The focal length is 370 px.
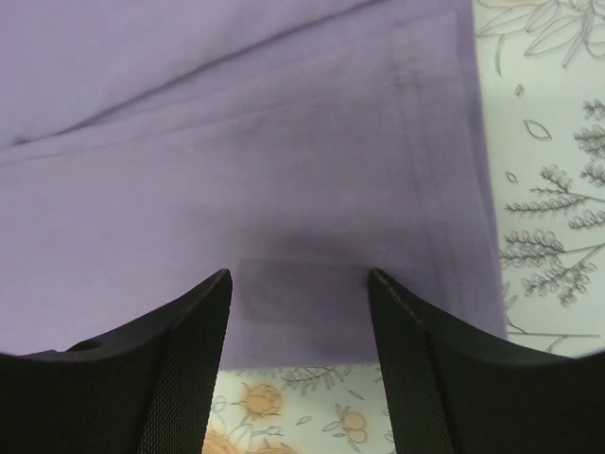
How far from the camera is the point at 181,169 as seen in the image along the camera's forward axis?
0.165 metres

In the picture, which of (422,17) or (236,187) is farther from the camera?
(236,187)

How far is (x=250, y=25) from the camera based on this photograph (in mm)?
144

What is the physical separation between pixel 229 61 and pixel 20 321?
0.609 feet

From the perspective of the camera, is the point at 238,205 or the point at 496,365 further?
the point at 238,205

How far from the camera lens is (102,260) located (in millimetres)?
186

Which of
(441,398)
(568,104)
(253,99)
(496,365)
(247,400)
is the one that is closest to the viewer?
(496,365)

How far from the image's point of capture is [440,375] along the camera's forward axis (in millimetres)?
72

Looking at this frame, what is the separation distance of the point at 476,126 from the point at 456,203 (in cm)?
2.9

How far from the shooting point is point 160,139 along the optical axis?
16.4 centimetres

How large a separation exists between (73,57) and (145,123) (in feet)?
0.151

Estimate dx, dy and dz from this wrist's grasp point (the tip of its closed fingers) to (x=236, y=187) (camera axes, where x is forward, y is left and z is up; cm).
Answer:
(1.1, 2.7, 3.8)

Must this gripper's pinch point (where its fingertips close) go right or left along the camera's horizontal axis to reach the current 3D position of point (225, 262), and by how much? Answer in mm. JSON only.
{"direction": "left", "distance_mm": 34}

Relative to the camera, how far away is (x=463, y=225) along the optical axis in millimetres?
140

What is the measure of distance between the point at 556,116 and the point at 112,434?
0.503ft

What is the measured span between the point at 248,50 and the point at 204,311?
10.3 centimetres

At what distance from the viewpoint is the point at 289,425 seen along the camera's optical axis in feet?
0.589

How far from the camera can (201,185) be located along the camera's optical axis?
0.538 feet

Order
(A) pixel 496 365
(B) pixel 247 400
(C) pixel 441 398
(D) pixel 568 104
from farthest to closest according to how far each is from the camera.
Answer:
(B) pixel 247 400 > (D) pixel 568 104 > (C) pixel 441 398 > (A) pixel 496 365

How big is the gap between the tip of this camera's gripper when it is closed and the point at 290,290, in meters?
0.017

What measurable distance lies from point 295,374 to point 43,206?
0.152 meters

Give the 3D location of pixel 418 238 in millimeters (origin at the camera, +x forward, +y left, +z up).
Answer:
(145, -45, -3)

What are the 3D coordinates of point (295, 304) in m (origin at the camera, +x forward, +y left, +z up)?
(0.164, 0.003, -0.032)

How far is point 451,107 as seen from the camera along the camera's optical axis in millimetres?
133

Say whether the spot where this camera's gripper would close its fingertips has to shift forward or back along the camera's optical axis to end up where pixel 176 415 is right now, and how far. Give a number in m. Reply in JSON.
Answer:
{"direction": "back", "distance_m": 0.062}

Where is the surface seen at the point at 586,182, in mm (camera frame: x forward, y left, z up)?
(127, -98, 17)

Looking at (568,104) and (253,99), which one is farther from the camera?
(253,99)
